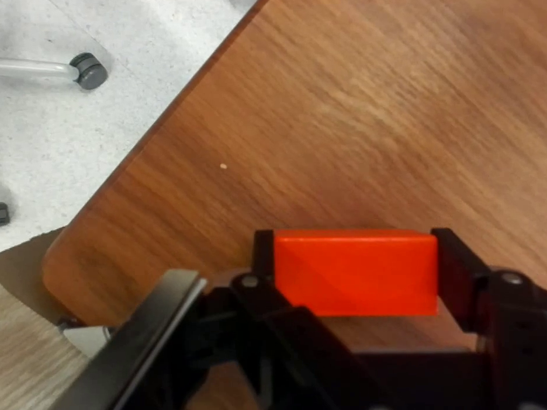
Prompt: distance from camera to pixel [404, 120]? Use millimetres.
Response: Around 190 millimetres

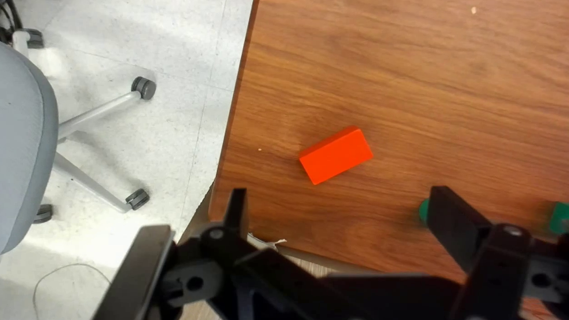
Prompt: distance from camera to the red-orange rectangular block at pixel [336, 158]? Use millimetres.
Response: Around 305 millimetres

